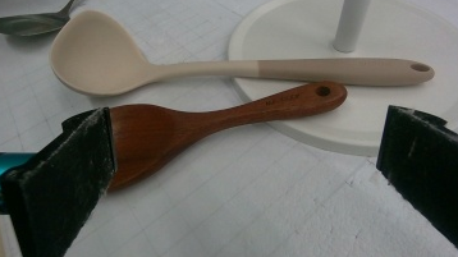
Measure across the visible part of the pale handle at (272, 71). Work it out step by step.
Actual size ≈ 21.7 cm
Edge pixels: (155, 71), (433, 71)
Size in the image = 433 - 155 = 278 px
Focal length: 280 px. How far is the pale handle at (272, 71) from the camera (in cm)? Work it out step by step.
Depth = focal length · actual size / size in the image = 280 · 21.7 / 278 = 21.9 cm
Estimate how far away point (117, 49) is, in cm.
25.6
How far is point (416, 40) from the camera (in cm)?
24.5
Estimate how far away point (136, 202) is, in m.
0.184
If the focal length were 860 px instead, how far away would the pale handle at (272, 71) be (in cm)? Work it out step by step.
Depth = focal length · actual size / size in the image = 860 · 21.7 / 278 = 67.1 cm
